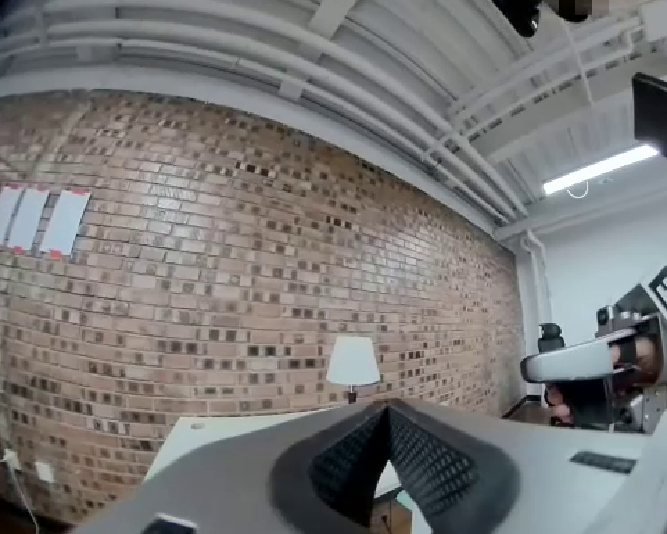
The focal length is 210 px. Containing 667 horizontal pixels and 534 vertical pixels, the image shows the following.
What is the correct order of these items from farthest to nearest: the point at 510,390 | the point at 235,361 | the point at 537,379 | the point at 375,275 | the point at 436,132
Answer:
the point at 510,390, the point at 436,132, the point at 375,275, the point at 235,361, the point at 537,379

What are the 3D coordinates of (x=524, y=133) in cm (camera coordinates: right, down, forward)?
(140.6, -112.1, 109.6)

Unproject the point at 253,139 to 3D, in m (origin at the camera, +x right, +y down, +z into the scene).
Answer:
(-0.457, -0.704, 1.084)

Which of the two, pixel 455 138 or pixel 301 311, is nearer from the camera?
pixel 301 311

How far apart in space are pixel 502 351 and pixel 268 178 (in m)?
2.70

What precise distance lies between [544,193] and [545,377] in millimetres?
3212

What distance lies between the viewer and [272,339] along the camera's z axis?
890 millimetres

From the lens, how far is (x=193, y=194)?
89.2 cm

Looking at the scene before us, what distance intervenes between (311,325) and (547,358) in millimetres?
940

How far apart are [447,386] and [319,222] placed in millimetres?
1444

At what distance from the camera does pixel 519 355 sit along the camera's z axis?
1.95 metres

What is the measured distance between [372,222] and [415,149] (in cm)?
68.8

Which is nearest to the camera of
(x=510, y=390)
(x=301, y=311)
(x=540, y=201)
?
(x=301, y=311)

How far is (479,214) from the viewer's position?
2.08 metres

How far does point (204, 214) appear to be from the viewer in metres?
0.90

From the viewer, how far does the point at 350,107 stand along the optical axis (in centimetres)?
116.3

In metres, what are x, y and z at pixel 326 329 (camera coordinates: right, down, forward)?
(-0.039, 0.306, 1.006)

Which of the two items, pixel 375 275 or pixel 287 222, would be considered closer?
pixel 287 222

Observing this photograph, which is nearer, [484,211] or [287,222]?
[287,222]

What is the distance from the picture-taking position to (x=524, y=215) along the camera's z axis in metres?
1.88

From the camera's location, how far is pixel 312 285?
103.9cm

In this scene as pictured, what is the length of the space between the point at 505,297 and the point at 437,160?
1.83 meters

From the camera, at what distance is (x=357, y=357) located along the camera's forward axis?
0.70m
